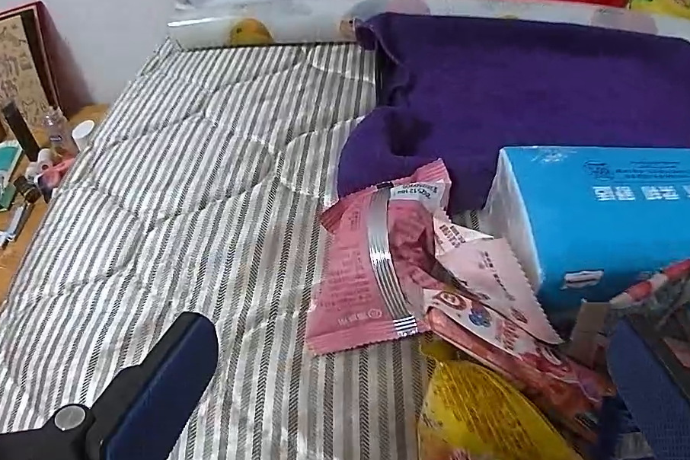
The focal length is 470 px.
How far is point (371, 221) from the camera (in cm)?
20.6
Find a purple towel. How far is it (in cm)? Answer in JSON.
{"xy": [544, 97], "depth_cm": 37.5}
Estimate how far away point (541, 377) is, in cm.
17.5
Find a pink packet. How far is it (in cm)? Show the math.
Position in the image: (372, 264)
Edge pixels: (326, 254), (434, 263)
Apparent size = sqrt((434 - 326)^2 + (263 - 254)^2) = 108 px
Real size: about 4.8 cm
Depth = focal length * real size / apparent size = 470 * 4.8 / 108 = 20.9 cm
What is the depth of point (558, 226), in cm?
19.9
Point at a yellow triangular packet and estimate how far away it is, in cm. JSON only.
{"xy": [487, 451], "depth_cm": 14.3}
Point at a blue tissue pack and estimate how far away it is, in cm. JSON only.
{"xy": [627, 215], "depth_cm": 20.4}
